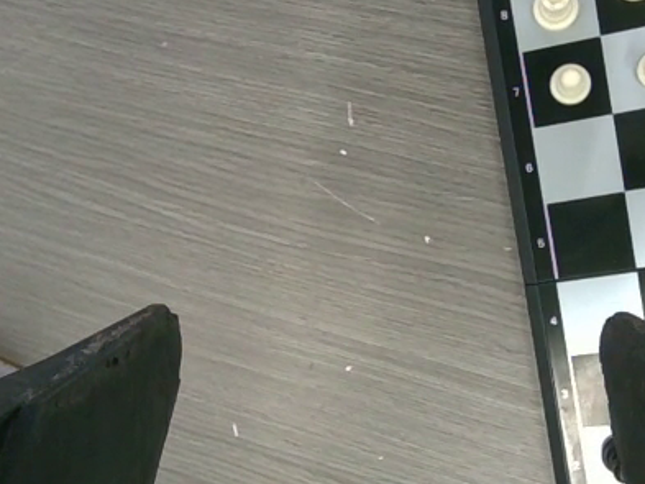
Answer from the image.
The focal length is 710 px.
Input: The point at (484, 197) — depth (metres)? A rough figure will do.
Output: 0.31 metres
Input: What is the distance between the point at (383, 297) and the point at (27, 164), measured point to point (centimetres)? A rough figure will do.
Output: 20 centimetres
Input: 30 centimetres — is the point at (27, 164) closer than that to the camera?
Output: no
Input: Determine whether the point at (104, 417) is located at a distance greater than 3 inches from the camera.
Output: yes
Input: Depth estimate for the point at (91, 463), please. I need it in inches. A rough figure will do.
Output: 4 inches
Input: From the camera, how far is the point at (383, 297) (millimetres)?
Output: 329 millimetres
